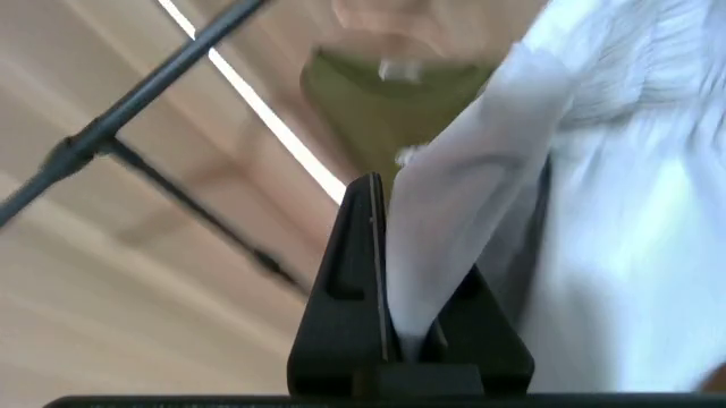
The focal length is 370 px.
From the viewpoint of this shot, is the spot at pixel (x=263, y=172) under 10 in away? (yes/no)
no

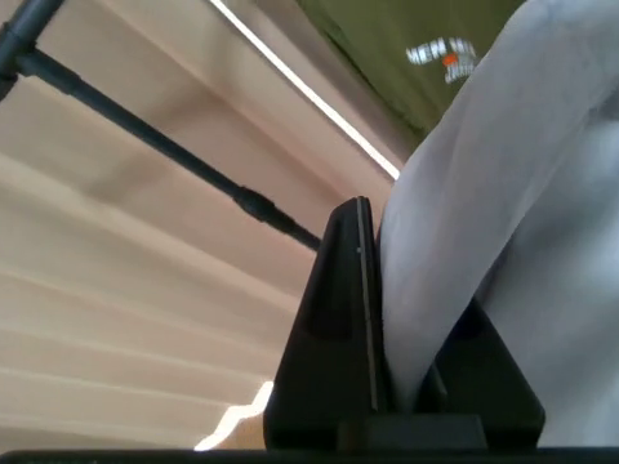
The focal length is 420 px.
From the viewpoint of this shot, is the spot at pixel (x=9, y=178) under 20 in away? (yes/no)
no

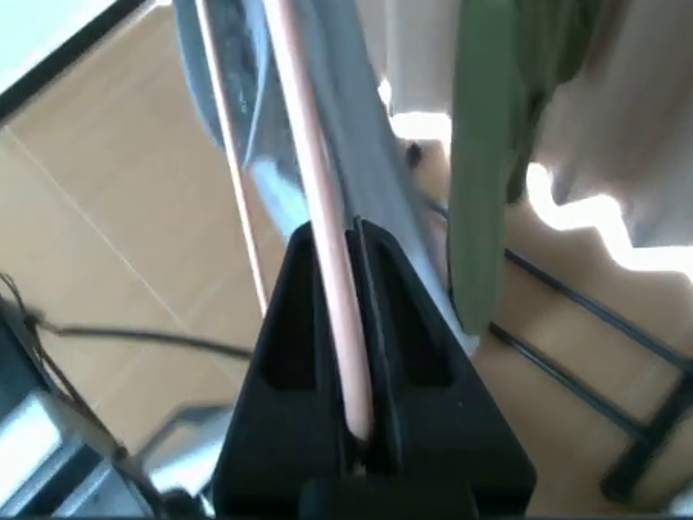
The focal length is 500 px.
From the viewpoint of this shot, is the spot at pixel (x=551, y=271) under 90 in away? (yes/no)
yes

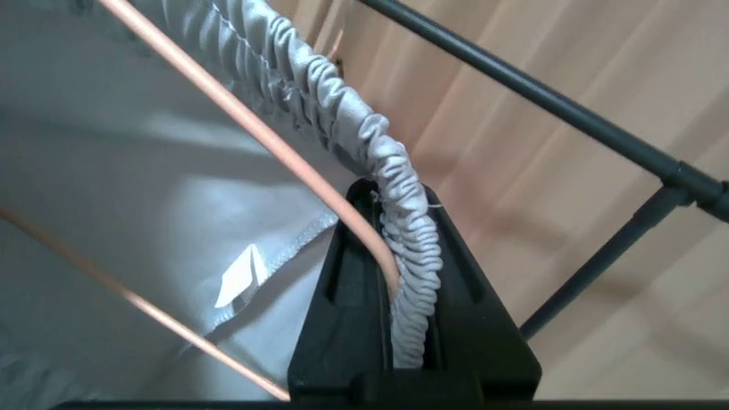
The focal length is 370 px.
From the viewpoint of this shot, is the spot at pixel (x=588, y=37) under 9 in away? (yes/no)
no

